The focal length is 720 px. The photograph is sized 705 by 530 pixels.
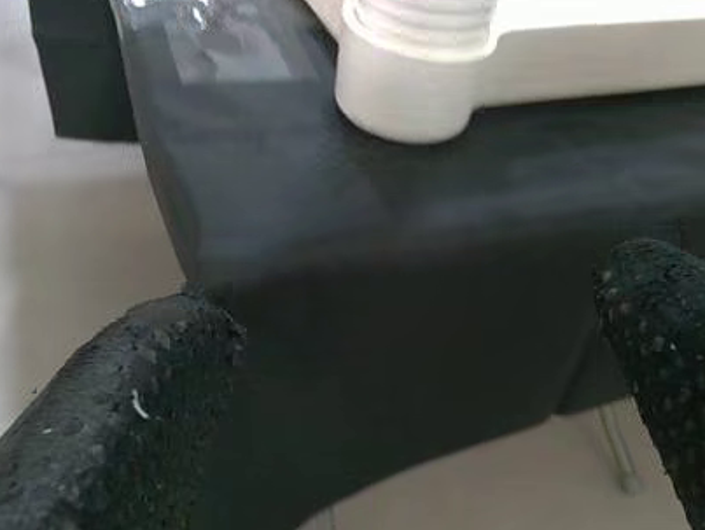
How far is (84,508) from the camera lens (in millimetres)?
62

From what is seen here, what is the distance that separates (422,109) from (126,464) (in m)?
0.219

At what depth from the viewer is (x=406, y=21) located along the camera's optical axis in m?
0.251

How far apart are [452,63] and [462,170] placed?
0.041 metres

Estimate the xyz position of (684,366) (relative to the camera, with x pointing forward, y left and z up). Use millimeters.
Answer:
(80, -38, -12)

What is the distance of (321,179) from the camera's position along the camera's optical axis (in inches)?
10.25

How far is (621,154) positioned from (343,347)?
0.146 m

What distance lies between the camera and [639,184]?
284 mm

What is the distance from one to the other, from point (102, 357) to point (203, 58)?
0.855ft

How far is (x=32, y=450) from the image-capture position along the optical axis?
0.064 metres

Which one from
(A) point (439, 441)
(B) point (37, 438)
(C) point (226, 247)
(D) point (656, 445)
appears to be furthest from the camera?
(A) point (439, 441)

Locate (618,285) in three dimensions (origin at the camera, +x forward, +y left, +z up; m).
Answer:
(0.098, -0.037, -0.003)

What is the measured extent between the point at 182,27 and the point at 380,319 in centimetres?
17.9

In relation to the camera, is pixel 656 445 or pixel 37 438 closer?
pixel 37 438

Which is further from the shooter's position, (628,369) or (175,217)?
(175,217)

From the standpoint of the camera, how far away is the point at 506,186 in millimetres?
270

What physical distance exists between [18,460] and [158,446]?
0.051ft

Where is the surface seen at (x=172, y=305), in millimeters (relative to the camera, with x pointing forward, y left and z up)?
(95, 24, -5)

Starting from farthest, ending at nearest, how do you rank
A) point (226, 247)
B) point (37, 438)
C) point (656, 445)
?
point (226, 247), point (656, 445), point (37, 438)

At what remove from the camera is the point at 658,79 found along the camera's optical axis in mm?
337

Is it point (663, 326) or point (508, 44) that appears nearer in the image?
point (663, 326)

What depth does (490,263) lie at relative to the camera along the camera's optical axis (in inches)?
10.07

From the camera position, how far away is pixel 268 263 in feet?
0.760
